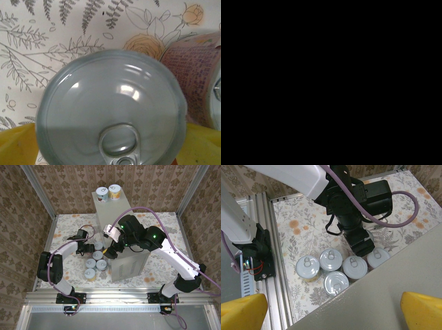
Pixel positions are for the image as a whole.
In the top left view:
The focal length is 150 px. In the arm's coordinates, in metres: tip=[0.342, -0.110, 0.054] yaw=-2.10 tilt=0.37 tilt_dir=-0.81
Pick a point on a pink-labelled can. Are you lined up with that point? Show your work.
Pink-labelled can: at (196, 86)
Where the gripper would land: (105, 128)
Offset right in the picture ≈ 0.051 m
Offset up in the picture ≈ 0.028 m
Picture right, in the arm's axes = (cos(yaw), sin(yaw)) = (cos(-2.10), sin(-2.10)) = (-0.505, -0.863)
Picture up, in the arm's axes = (-sin(yaw), cos(yaw)) = (0.863, -0.505)
Move = offset right × picture right + offset up × picture up = 0.051 × (-0.505, -0.863) + 0.028 × (0.863, -0.505) = (-0.002, -0.058) m
Target = tip + move = (0.342, -0.110) + (-0.002, -0.058) = (0.340, -0.168) m
Length of the move = √((-0.002)² + (-0.058)²) = 0.058 m
Lined up (within 0.02 m)? 0.058 ≥ 0.02, so no
